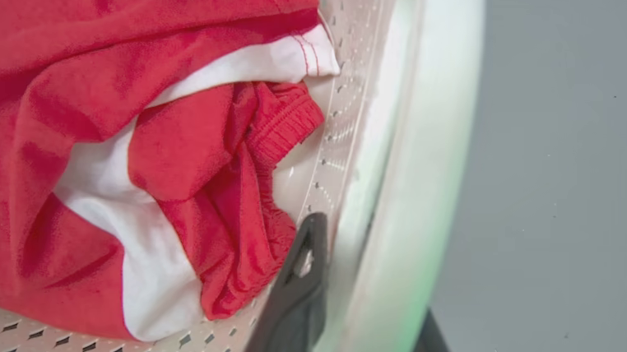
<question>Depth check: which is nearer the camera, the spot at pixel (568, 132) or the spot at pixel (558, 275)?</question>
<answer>the spot at pixel (558, 275)</answer>
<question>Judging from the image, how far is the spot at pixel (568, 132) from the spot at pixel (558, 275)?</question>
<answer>172 millimetres</answer>
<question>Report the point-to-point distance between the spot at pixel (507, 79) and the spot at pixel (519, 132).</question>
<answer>59 millimetres</answer>
